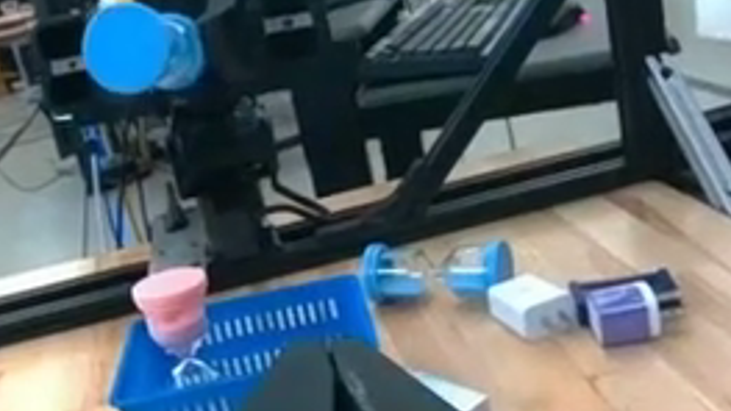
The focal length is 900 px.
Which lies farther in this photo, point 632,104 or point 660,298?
point 632,104

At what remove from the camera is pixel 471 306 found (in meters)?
0.644

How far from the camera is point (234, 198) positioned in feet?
2.444

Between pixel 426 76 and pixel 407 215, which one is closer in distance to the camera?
pixel 407 215

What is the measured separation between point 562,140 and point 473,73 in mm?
154

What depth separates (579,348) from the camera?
56.7 cm

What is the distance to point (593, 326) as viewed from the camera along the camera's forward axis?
1.908ft

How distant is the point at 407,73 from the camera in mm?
1061

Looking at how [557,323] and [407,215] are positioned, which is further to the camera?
[407,215]

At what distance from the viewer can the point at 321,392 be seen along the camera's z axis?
0.290 feet

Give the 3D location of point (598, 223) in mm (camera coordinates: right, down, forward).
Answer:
(181, 15, 740)

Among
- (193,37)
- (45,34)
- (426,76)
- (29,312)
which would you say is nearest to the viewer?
(193,37)

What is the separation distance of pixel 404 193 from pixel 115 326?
10.55 inches

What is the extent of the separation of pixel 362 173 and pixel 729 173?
0.476m

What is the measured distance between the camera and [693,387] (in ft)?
1.662

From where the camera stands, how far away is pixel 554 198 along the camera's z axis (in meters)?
0.800

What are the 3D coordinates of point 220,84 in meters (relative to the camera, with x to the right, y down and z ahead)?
(-0.091, -0.075, 0.555)

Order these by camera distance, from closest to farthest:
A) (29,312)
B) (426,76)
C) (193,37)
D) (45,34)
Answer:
1. (193,37)
2. (45,34)
3. (29,312)
4. (426,76)

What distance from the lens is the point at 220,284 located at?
75.6 cm

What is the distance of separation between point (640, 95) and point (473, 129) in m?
0.145

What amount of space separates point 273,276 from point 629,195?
0.306 metres

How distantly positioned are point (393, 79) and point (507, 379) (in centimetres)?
58.2

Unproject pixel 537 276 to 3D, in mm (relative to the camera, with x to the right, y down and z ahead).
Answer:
(122, 51, 671)
